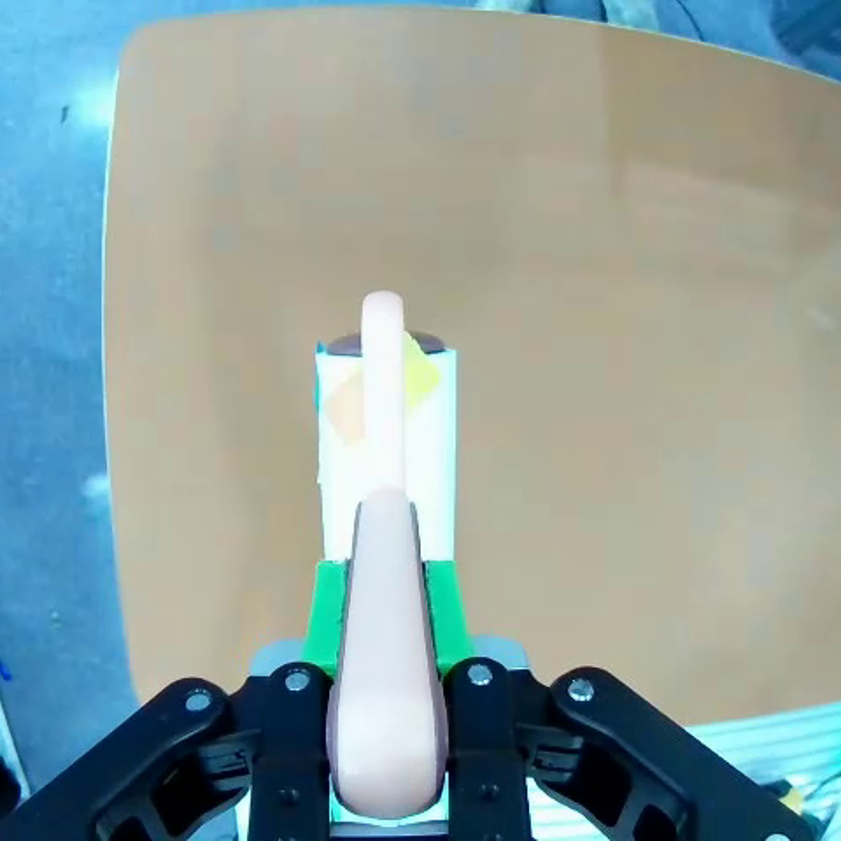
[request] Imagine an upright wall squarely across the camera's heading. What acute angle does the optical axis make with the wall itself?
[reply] 9°
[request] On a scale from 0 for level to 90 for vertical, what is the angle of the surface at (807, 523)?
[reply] 0°
